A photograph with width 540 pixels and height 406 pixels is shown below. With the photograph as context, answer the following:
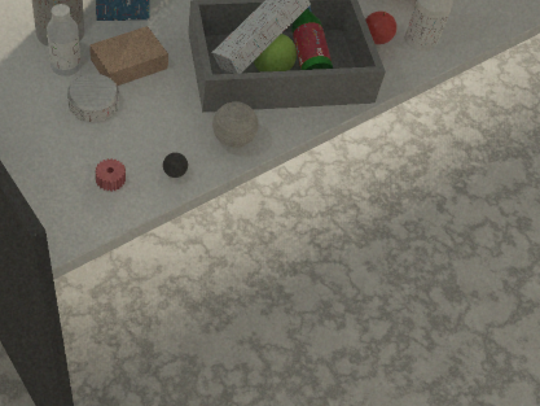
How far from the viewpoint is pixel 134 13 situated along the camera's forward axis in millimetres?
1407

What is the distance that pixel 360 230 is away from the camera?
233.3cm

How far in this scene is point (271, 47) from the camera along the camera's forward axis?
1315mm

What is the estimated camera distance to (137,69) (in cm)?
131.3

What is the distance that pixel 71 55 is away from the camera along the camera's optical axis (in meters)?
1.284

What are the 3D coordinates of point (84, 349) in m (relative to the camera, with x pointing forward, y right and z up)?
(1.987, -0.475, -0.377)

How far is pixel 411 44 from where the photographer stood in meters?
1.464

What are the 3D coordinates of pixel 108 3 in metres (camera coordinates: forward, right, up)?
(1.379, -0.291, 0.361)

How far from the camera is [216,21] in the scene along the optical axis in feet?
4.572

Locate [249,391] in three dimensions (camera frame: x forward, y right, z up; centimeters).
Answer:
(198.8, -5.4, -47.1)

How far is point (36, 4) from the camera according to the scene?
4.218ft

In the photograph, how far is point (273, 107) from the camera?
4.357ft
